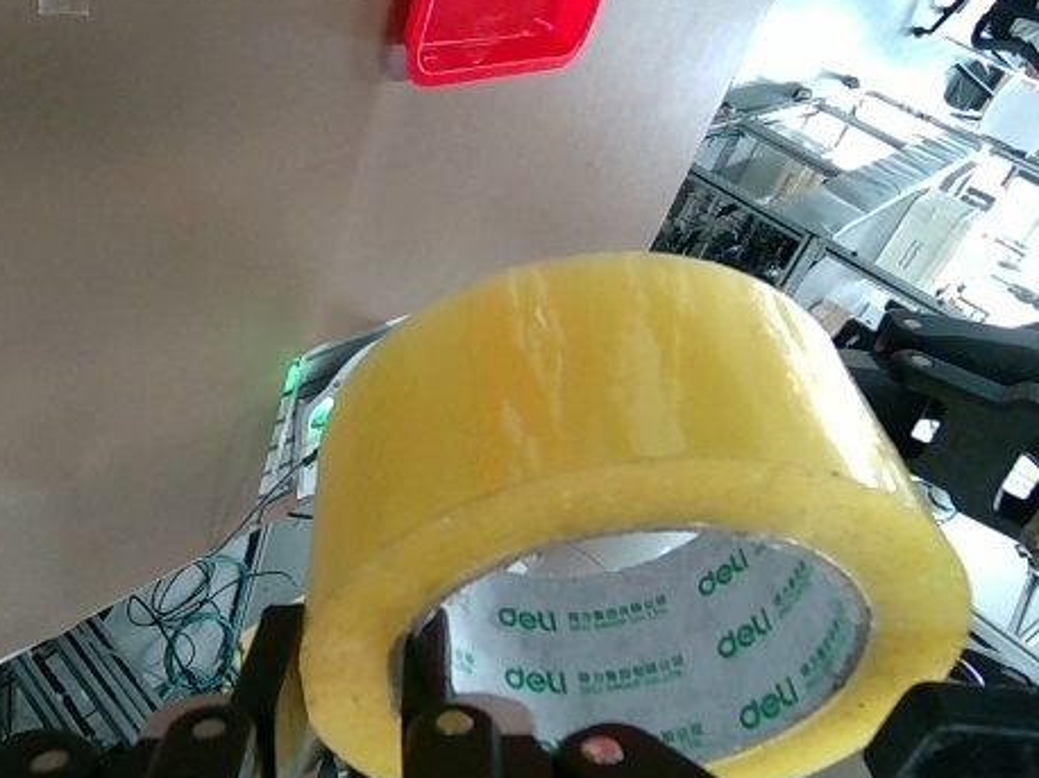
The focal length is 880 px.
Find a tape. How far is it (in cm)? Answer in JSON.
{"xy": [618, 459], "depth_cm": 11.4}
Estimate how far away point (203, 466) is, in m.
0.898
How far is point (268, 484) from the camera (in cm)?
101.6
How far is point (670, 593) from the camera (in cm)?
19.5
